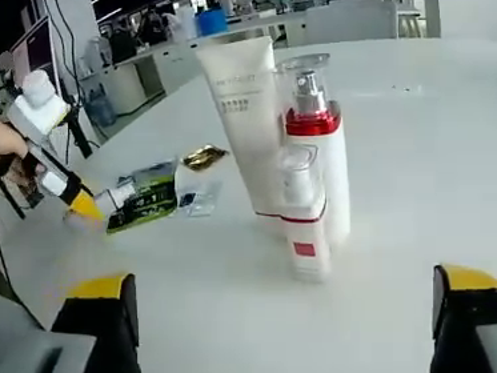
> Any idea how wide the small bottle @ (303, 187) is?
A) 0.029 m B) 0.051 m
A)
